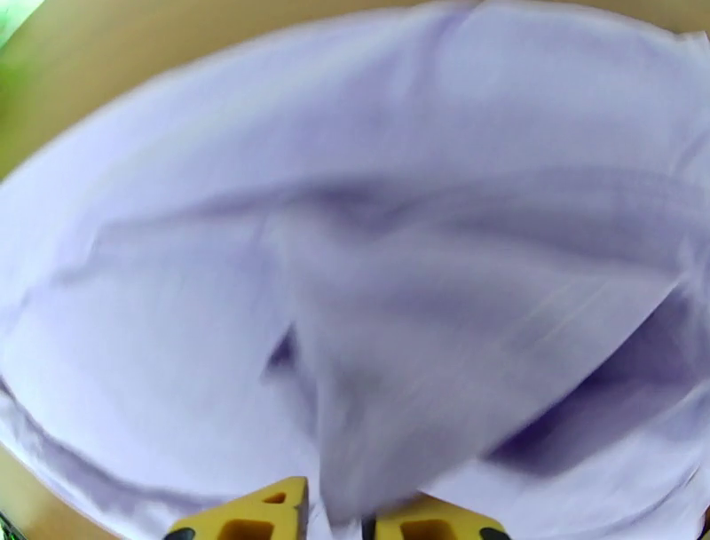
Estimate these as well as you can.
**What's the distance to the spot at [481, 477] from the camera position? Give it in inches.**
4.7 in

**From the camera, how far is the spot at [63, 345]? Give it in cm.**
17.4 cm

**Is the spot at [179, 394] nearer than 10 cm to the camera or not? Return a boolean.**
false

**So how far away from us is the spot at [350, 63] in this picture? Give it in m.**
0.123 m

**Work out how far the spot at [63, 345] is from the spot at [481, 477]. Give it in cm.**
22.9 cm

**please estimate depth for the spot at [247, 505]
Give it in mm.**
70 mm

